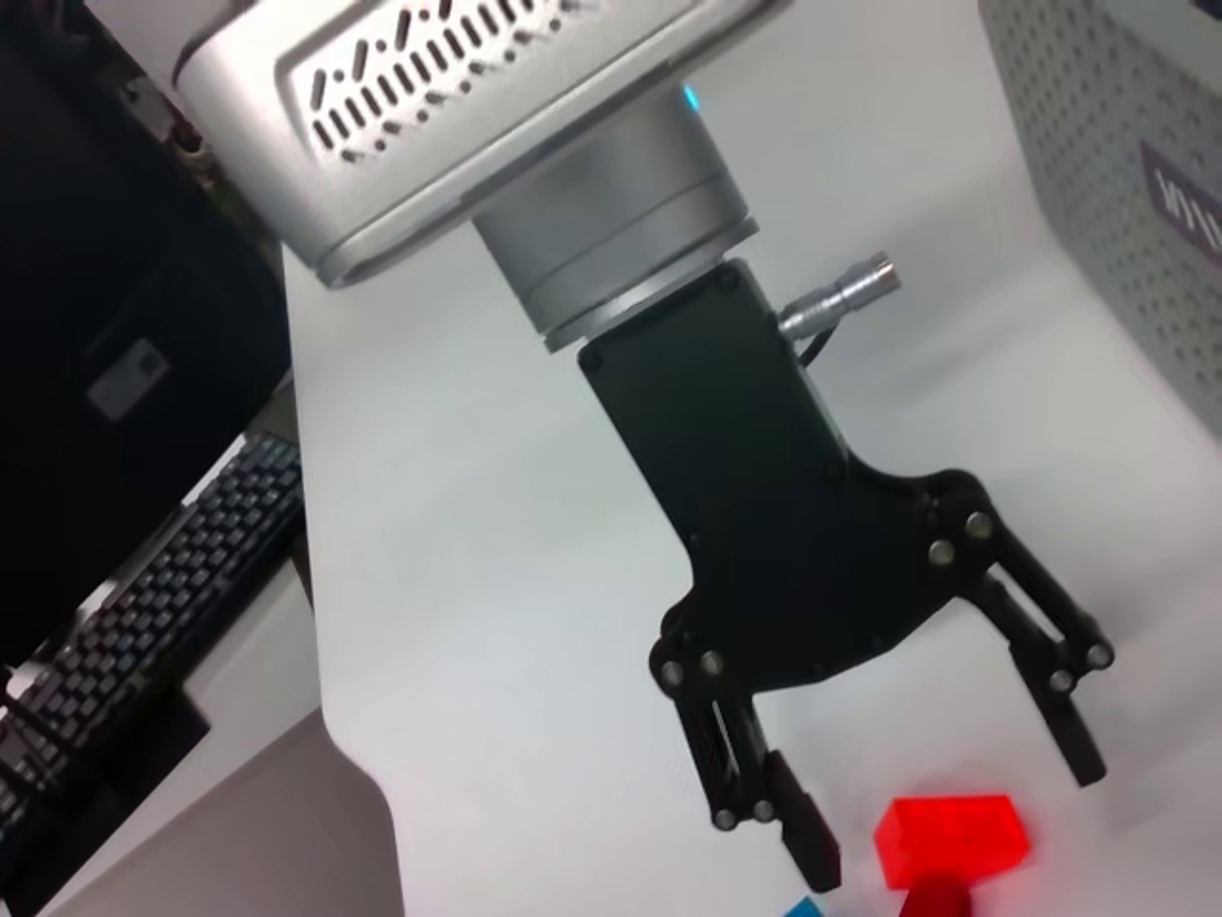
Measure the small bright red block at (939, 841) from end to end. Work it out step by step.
Real size: about 3.7 cm
Edges: (877, 845), (1026, 836)
Size in the image = sqrt((1026 - 877)^2 + (845 - 836)^2) = 149 px
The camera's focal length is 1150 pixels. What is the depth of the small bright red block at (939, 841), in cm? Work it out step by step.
Distance = focal length * real size / size in the image = 1150 * 3.7 / 149 = 28.6 cm
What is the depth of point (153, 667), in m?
0.808
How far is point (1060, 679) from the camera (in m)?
0.263
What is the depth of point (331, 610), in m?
0.473
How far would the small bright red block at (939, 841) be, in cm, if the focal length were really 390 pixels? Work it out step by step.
Distance = focal length * real size / size in the image = 390 * 3.7 / 149 = 9.7 cm
